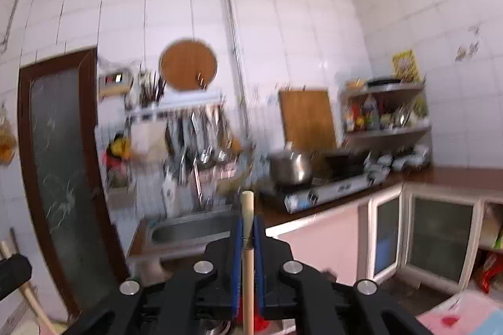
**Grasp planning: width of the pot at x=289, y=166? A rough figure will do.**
Around 0.2m across.

